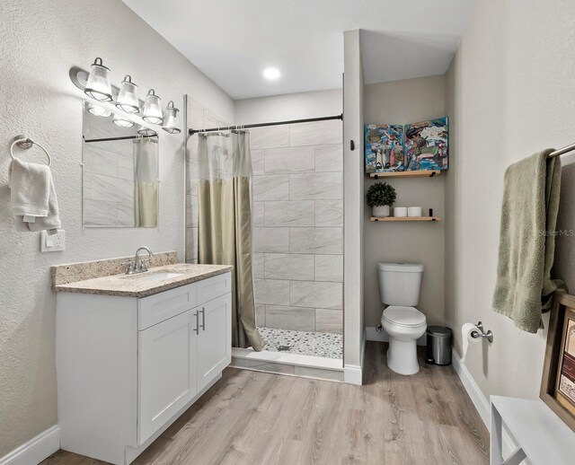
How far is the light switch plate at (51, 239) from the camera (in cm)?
162.8
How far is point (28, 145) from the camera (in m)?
1.495
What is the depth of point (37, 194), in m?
1.425
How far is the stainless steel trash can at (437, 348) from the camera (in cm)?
266.2
